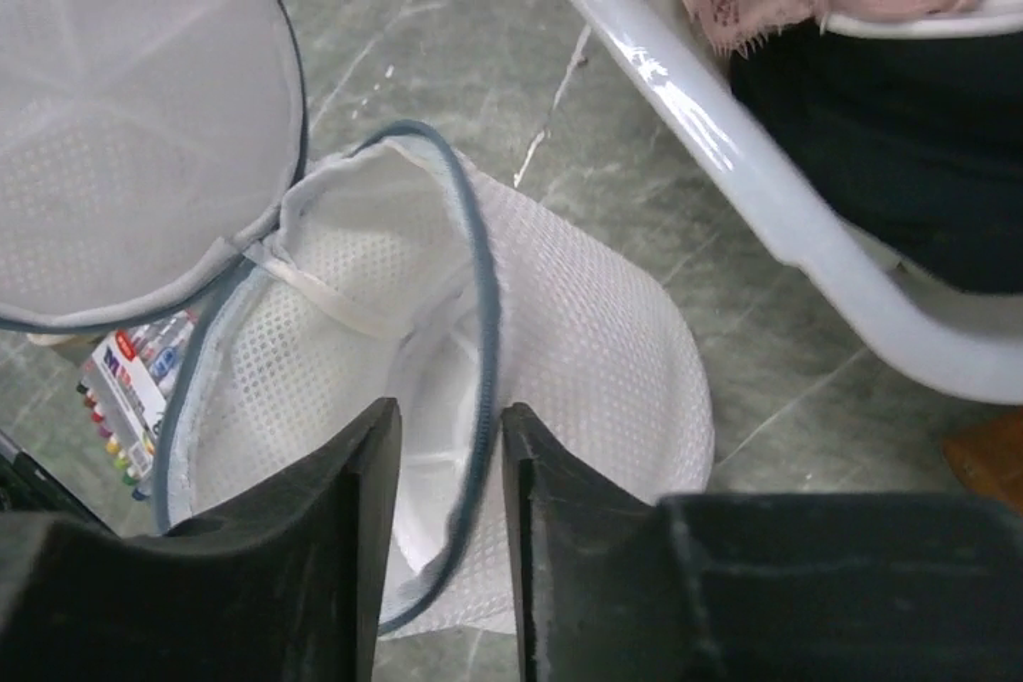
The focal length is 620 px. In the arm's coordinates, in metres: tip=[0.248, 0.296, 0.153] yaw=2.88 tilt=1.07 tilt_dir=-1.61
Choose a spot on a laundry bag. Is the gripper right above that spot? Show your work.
Laundry bag: pixel (93, 192)
Spot straight below the gripper: (584, 423)
Error right in the image: about -0.125 m
Error up in the image: about 0.074 m
Image right, in the arm's axes = (cos(yaw), sin(yaw)) = (cos(2.88), sin(2.88)) = (-0.966, 0.259)
Image up, in the arm's axes = (-sin(yaw), cos(yaw)) = (-0.259, -0.966)
Move = error right * image right + error up * image up = -0.125 * (-0.966, 0.259) + 0.074 * (-0.259, -0.966) = (0.102, -0.104) m
Goal = tip + move = (0.248, 0.296) + (0.102, -0.104) = (0.350, 0.192) m
Length of the move = sqrt(0.102^2 + (-0.104)^2) = 0.146 m
Lined up (within 0.02 m)? 0.146 >= 0.02, so no
